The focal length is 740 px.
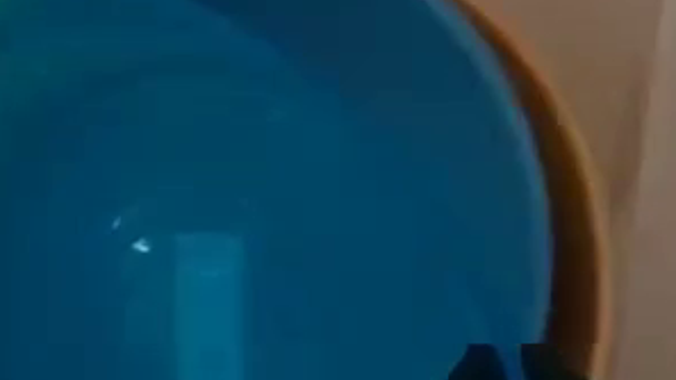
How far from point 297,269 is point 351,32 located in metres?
0.065

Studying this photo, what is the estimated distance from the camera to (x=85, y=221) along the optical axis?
14.9cm

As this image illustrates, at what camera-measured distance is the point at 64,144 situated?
144mm

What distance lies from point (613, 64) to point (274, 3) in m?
0.117

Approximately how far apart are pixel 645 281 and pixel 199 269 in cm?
14.0

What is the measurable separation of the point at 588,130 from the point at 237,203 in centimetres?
13.7

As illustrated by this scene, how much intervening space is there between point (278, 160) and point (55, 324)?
58mm

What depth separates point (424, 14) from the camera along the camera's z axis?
0.160 meters

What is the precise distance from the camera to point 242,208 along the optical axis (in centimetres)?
13.9

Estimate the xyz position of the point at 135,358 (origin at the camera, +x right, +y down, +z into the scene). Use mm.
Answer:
(-39, 33, 150)

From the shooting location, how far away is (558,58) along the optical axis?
0.786 feet

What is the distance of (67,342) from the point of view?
0.153 metres

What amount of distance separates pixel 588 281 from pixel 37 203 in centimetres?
11.0

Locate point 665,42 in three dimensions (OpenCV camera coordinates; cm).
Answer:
(10.7, -4.9, 23.2)

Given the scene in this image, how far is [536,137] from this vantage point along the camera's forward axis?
15.5cm

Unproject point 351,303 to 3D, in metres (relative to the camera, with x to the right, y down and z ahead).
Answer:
(0.003, 0.020, 0.132)

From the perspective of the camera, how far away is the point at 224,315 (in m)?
0.144

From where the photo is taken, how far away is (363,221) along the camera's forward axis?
128 millimetres
